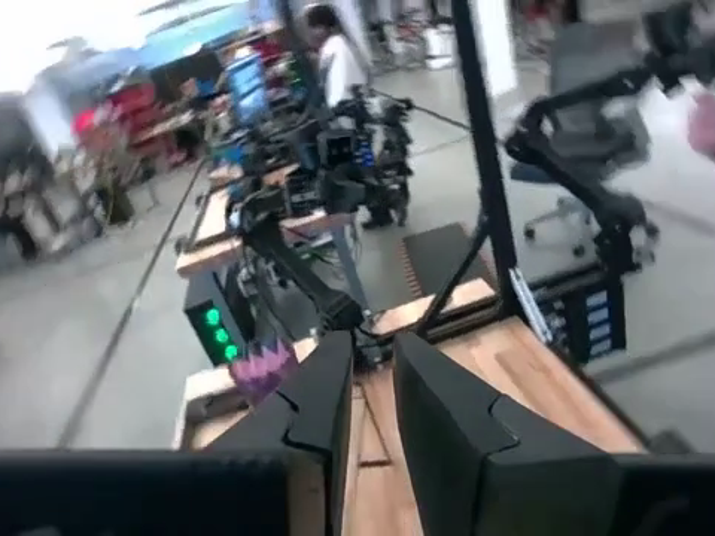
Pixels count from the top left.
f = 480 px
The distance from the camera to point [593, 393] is 800 mm.
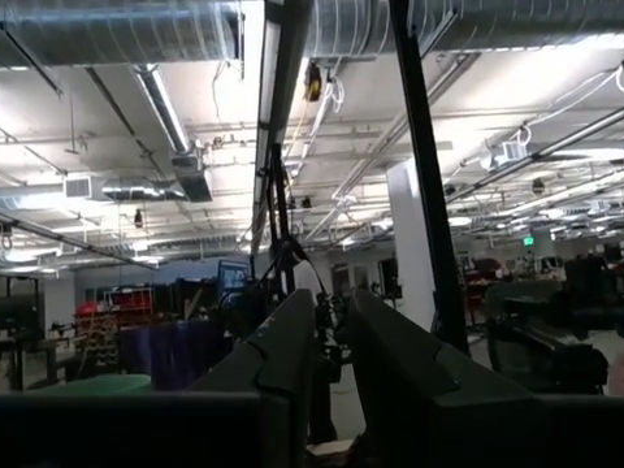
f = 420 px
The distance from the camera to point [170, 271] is 5369 mm.
